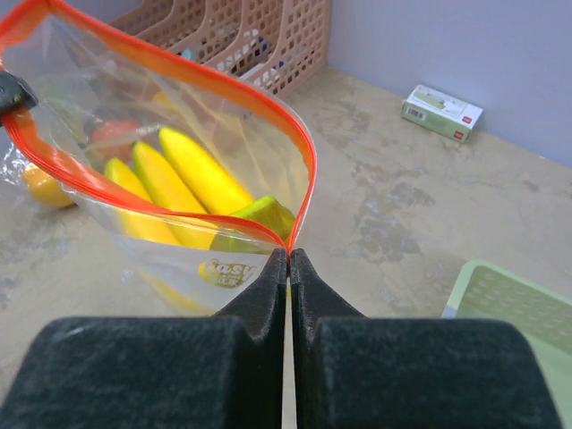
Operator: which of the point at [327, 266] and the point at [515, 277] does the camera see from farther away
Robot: the point at [327, 266]
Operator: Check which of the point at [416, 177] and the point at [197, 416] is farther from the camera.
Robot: the point at [416, 177]
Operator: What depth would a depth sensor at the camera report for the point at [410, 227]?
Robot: ~475 millimeters
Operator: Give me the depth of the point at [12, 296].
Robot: ~444 millimeters
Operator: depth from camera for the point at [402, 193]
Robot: ~507 millimeters
